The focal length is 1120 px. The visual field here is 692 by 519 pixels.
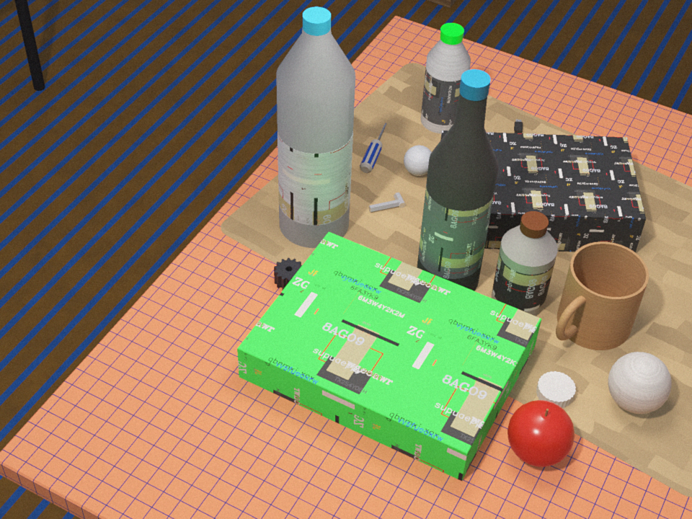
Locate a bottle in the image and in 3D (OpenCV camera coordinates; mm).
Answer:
[315, 134], at (-34, -139, 1245)

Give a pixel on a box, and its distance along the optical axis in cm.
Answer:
(391,352), 120.3 cm

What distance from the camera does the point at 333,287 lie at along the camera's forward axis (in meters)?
1.26

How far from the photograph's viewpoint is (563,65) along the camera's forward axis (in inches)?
114.80

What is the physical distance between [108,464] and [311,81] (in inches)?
18.00

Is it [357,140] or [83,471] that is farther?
[357,140]

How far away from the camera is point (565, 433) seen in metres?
1.14

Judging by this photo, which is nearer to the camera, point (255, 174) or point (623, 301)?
point (623, 301)

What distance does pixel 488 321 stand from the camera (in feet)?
4.06

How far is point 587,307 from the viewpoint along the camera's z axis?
1238mm

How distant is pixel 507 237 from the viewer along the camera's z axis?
4.139 ft

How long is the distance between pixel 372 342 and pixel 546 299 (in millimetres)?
245

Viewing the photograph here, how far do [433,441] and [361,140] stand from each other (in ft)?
1.72

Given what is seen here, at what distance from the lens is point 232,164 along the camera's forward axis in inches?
102.93

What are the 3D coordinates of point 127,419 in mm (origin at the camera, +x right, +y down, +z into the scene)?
(-234, 171, 1197)

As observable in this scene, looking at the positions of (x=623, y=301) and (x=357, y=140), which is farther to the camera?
(x=357, y=140)

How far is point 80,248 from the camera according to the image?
2.42 metres

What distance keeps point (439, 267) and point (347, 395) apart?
8.29 inches

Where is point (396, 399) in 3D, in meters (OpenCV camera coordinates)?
(0.053, 0.146, 1.161)
